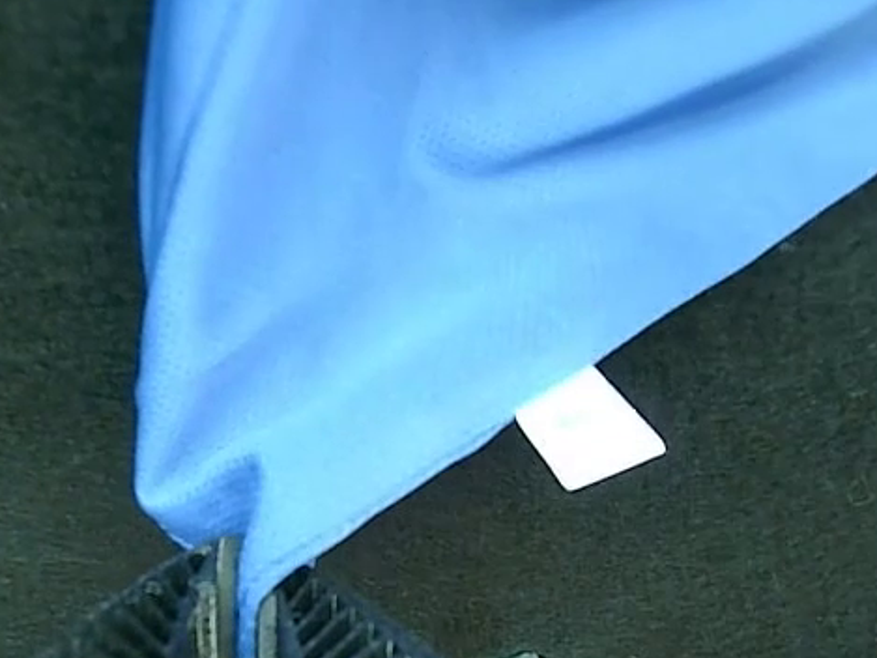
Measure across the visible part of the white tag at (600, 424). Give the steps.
Physical size ≈ 2.3 cm
Edges: (547, 463), (630, 403)
Apparent size = √((630 − 547)² + (463 − 403)²) = 102 px
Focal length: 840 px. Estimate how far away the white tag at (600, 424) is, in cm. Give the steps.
Depth = focal length × physical size / apparent size = 840 × 2.3 / 102 = 18.9 cm
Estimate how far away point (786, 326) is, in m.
0.18
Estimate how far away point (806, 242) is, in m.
0.17
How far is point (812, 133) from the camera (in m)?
0.14
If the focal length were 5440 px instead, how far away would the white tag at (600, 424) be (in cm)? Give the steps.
Depth = focal length × physical size / apparent size = 5440 × 2.3 / 102 = 122.7 cm
